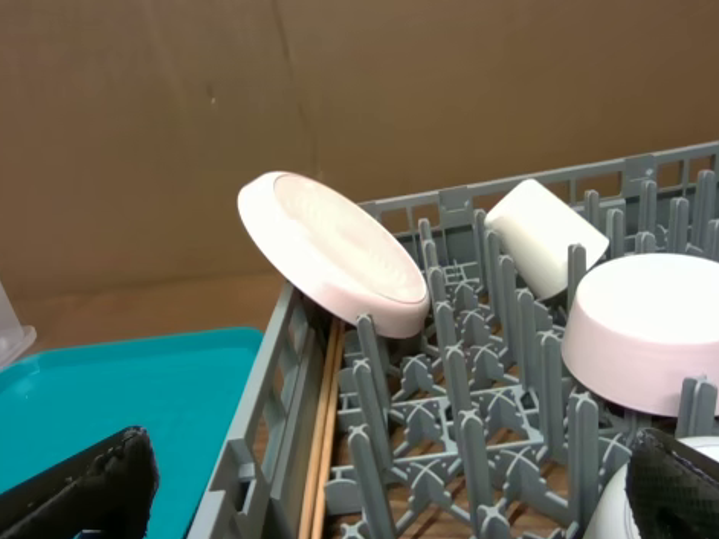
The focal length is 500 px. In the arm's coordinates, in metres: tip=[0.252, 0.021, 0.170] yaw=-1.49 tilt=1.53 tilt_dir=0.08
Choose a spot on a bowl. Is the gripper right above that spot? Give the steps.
Bowl: at (666, 322)
Spot straight below the gripper: below the picture
Offset right in the picture ~ 0.133 m
Offset up in the picture ~ 0.154 m
Picture right, in the arm's axes = (cos(yaw), sin(yaw)) = (cos(-1.49), sin(-1.49)) = (0.081, -0.997)
Picture up, in the arm's axes = (-sin(yaw), cos(yaw)) = (0.997, 0.081)
Move = offset right * picture right + offset up * picture up = 0.133 * (0.081, -0.997) + 0.154 * (0.997, 0.081) = (0.164, -0.120) m
Target = tip + move = (0.252, 0.021) + (0.164, -0.120) = (0.416, -0.099) m
Length of the move = sqrt(0.164**2 + (-0.120)**2) = 0.203 m
Lined up (within 0.02 m)? 0.203 >= 0.02, so no
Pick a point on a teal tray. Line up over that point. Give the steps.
Teal tray: at (161, 384)
Spot straight below the gripper: below the picture
Offset right in the picture ~ -0.246 m
Offset up in the picture ~ 0.291 m
Picture right, in the arm's axes = (cos(yaw), sin(yaw)) = (cos(-1.49), sin(-1.49)) = (0.081, -0.997)
Picture up, in the arm's axes = (-sin(yaw), cos(yaw)) = (0.997, 0.081)
Move = offset right * picture right + offset up * picture up = -0.246 * (0.081, -0.997) + 0.291 * (0.997, 0.081) = (0.270, 0.269) m
Target = tip + move = (0.252, 0.021) + (0.270, 0.269) = (0.522, 0.290) m
Length of the move = sqrt(0.270**2 + 0.269**2) = 0.381 m
Lined up before the move (within 0.02 m)? 0.381 >= 0.02, so no
